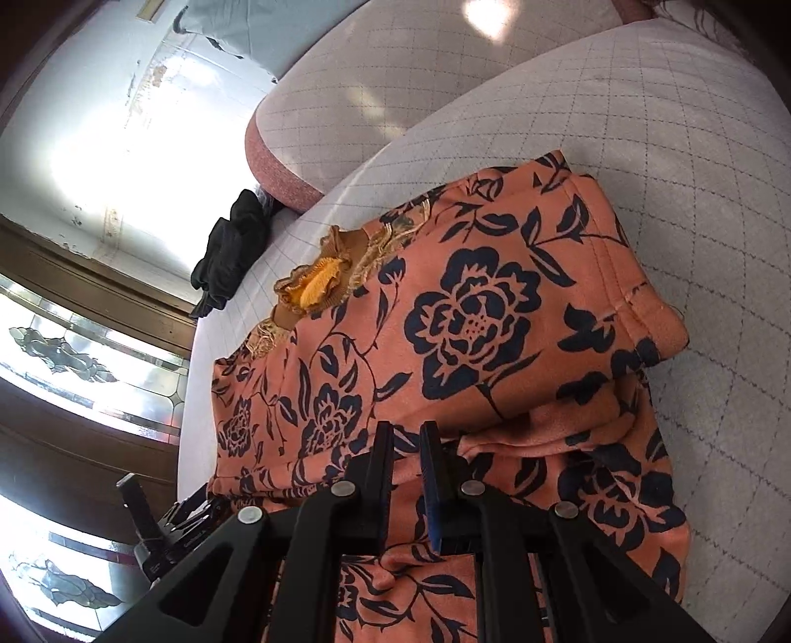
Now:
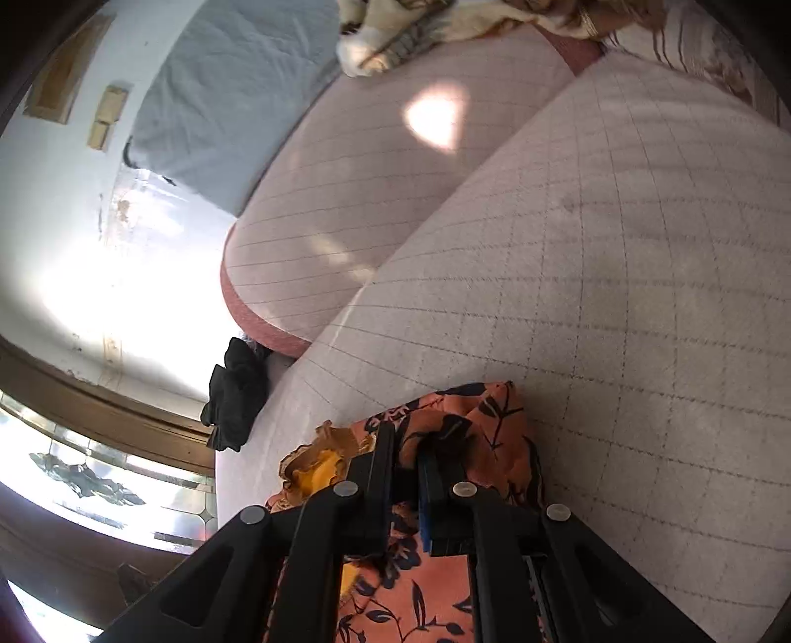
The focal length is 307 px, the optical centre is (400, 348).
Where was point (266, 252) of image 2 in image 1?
[303, 99]
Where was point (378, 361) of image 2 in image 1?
[400, 180]
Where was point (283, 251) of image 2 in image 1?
[321, 99]
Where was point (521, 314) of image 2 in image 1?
[550, 131]
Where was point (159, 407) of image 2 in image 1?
[150, 283]
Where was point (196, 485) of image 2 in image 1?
[171, 366]
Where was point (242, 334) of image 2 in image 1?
[256, 186]
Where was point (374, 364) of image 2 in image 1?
[395, 183]
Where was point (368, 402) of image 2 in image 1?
[382, 210]
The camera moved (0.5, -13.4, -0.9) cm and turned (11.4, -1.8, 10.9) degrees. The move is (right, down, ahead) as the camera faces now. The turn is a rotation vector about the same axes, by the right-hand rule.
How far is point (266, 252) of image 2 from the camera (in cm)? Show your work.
Match in image 1: (303, 99)
Lens distortion: too large to triangulate
Depth by eye ~ 43.8 cm
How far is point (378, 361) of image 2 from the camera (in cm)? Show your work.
Match in image 1: (400, 180)
Lens distortion: too large to triangulate
Depth by eye ~ 34.1 cm
